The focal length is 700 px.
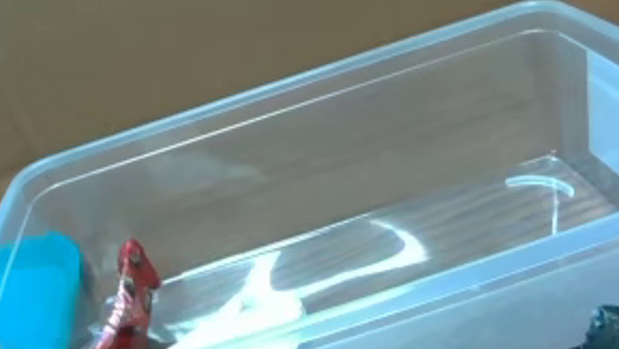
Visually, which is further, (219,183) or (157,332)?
(219,183)

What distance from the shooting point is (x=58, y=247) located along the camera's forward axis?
1.274 ft

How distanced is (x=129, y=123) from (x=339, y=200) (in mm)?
274

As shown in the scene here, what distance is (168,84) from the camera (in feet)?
2.034

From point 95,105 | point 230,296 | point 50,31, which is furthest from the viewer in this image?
point 95,105

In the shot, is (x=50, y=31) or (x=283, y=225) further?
(x=50, y=31)

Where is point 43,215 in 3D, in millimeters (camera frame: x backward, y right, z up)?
(-380, -148, -23)

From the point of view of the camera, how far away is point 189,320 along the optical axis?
40.1 cm

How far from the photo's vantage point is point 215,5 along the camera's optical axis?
594mm

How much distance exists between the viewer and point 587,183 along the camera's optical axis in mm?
403

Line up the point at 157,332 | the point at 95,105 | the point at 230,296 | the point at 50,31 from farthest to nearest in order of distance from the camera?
the point at 95,105
the point at 50,31
the point at 230,296
the point at 157,332

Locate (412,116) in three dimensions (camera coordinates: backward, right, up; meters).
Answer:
(-0.418, 0.060, 0.035)

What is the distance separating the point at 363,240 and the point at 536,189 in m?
0.103

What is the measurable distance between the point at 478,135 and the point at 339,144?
0.084 meters

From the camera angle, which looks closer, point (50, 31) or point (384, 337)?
point (384, 337)

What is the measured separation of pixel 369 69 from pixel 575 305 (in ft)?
0.593

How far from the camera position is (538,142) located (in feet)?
1.405

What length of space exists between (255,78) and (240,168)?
0.776ft

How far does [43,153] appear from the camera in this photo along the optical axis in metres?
0.626

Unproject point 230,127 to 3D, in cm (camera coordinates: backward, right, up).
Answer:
(-40.3, -4.7, 2.8)

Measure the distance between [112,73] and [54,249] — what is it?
0.257 metres

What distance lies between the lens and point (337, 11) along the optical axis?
0.623 m

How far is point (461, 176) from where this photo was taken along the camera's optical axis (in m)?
0.438
